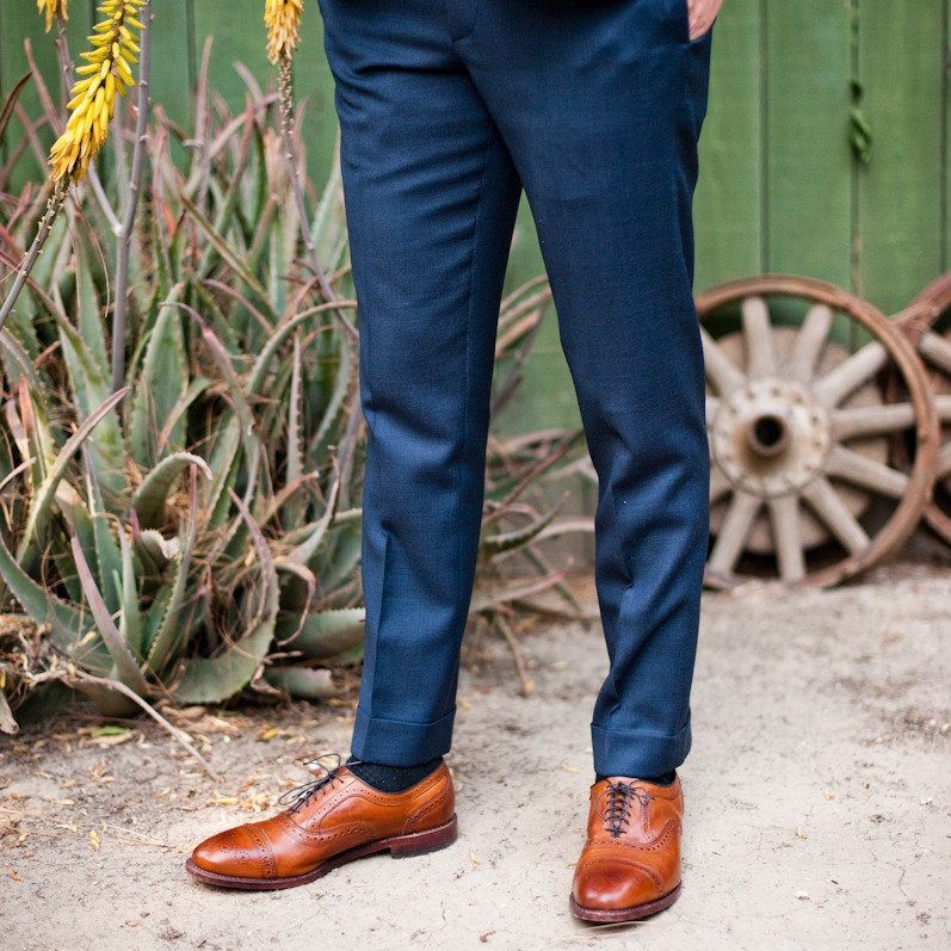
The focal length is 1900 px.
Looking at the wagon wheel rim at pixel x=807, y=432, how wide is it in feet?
About 1.5 ft.
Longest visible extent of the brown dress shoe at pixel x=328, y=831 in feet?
About 0.9 ft.
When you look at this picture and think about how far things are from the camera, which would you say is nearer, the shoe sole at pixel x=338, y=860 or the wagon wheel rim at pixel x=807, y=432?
The shoe sole.
